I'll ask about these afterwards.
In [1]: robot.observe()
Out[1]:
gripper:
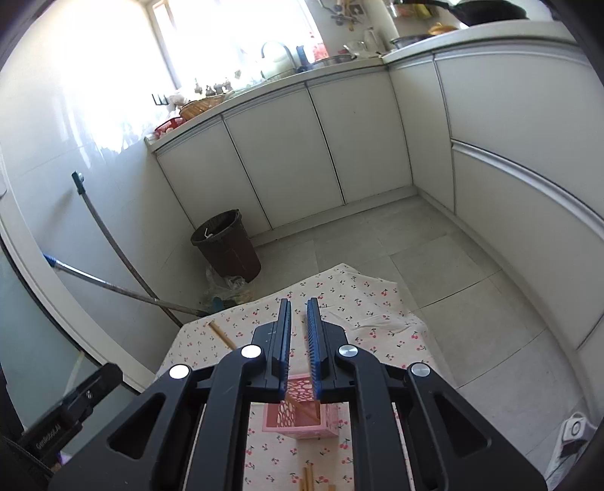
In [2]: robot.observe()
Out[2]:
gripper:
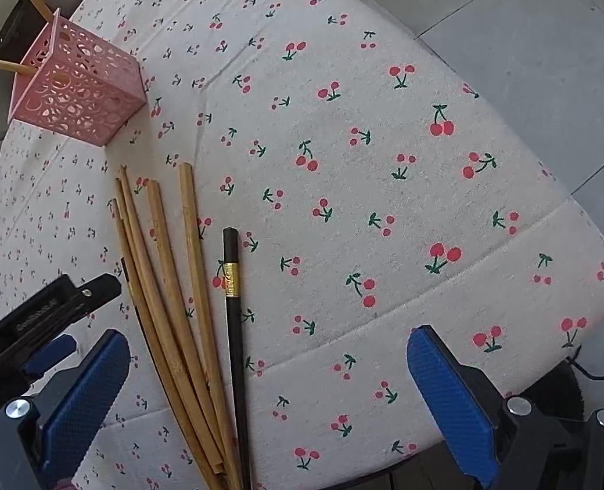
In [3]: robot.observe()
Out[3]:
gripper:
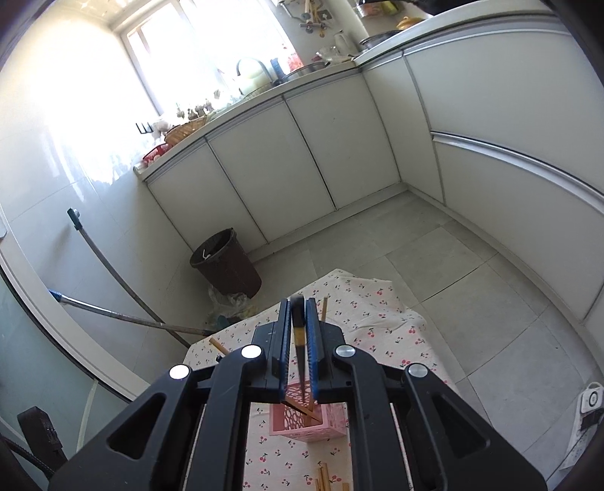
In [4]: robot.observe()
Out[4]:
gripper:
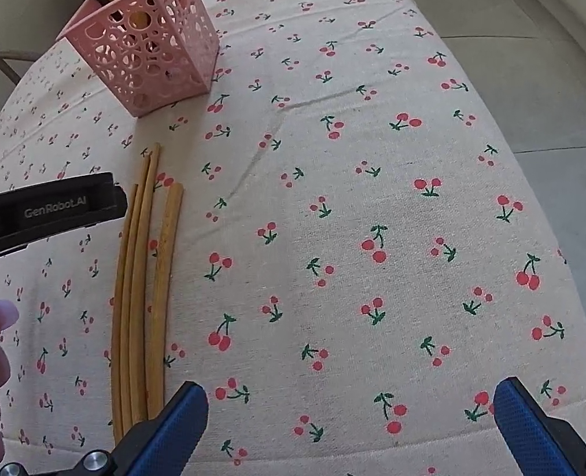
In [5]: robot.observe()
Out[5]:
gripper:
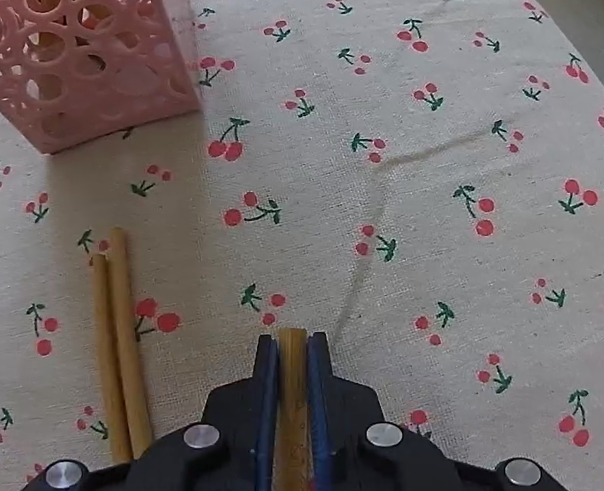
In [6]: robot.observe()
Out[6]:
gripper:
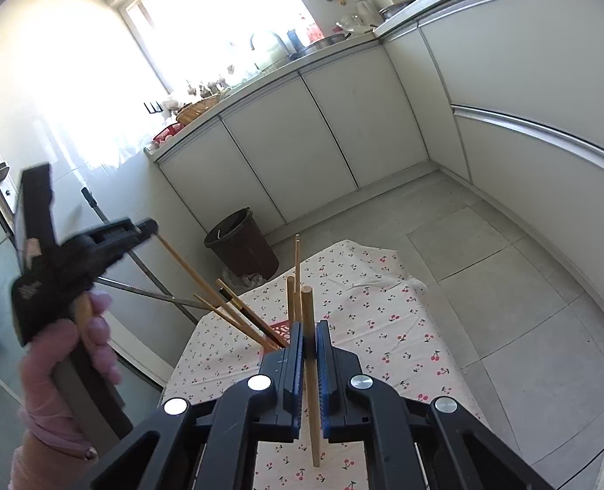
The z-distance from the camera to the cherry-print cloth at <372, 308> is 457 millimeters.
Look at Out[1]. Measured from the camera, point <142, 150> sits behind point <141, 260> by 111 millimeters.
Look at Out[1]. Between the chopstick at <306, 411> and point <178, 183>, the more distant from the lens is point <178, 183>.
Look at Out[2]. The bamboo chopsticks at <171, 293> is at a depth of 220 millimeters.
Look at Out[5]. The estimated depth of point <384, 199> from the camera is 140 millimeters.
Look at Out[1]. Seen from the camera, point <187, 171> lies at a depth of 1008 millimeters.
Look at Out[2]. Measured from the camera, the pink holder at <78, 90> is 217 millimeters away.
